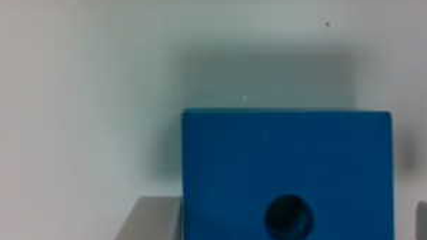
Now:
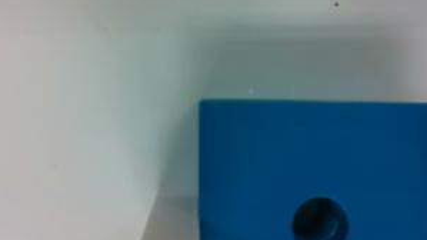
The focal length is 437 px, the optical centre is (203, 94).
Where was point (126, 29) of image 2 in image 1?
[134, 46]
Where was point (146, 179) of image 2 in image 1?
[152, 179]
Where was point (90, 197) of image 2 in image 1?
[102, 195]
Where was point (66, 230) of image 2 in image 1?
[80, 225]
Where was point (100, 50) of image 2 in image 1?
[112, 64]
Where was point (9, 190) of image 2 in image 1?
[30, 189]
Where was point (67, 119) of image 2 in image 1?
[82, 125]
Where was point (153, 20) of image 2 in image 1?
[159, 38]
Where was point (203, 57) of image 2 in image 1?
[203, 71]
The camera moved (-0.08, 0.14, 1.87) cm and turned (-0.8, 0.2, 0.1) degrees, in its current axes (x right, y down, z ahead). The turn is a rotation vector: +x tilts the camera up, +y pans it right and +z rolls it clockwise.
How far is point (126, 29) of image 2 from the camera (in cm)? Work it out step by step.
In image 1: (134, 46)
Lens distortion: small
Without the rotation = (134, 46) rotated by (0.8, -0.2, -0.1) degrees = (132, 40)
Disparity in y = 40 - 29 = 11 px
Pixels from centre = 40 - 94 = -54 px
Depth = (focal length × move down - pixels from centre × move ahead) / disparity = (437 × 0.14 - (-54) × 1.87) / 11 = (61.18 - (-100.98)) / 11 = 162.16 / 11 = 14.7 cm
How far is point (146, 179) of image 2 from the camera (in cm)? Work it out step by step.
In image 1: (152, 179)
Lens distortion: small
Without the rotation = (152, 179) rotated by (0.8, -0.2, -0.1) degrees = (151, 173)
Disparity in y = 173 - 179 = -6 px, too small to triangulate
Depth by eye ≈ 15.2 cm
